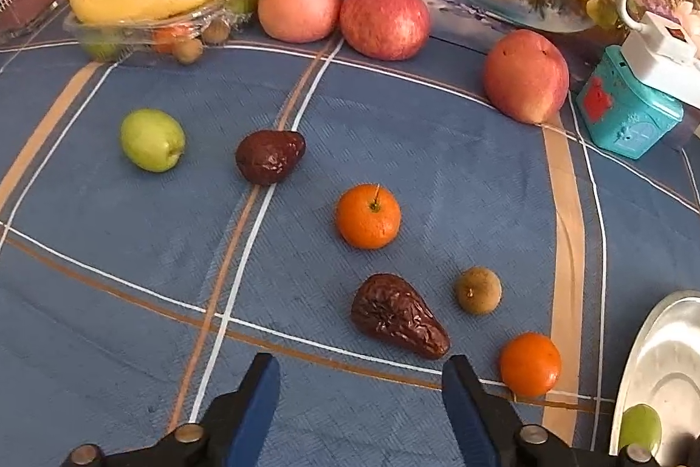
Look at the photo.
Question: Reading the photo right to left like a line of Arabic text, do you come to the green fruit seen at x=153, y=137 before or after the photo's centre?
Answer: After.

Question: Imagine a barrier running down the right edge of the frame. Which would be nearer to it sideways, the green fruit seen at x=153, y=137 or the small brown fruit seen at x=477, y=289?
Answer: The small brown fruit.

